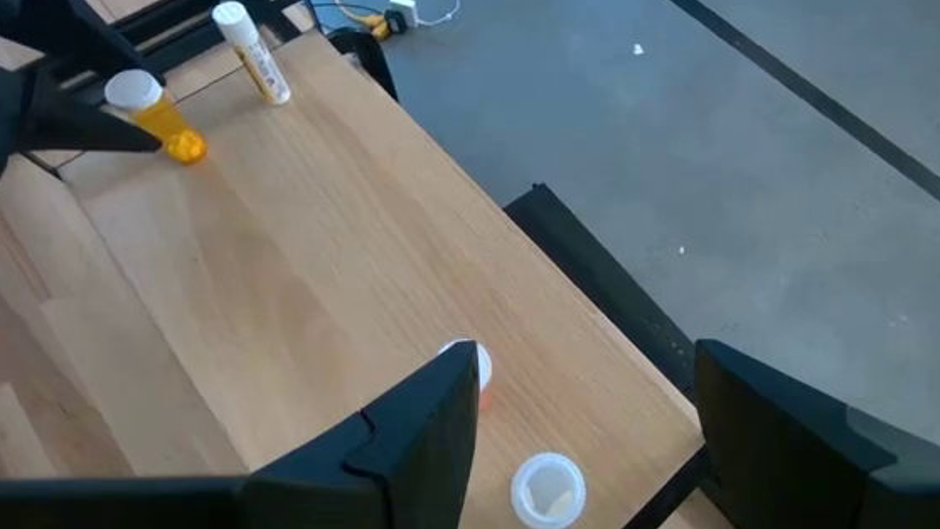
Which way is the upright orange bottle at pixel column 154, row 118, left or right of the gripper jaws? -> left
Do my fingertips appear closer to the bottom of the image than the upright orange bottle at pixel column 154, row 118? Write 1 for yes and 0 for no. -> 1
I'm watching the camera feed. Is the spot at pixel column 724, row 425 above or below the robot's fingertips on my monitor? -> below
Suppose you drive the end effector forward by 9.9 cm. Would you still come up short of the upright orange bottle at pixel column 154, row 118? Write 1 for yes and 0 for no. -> 1
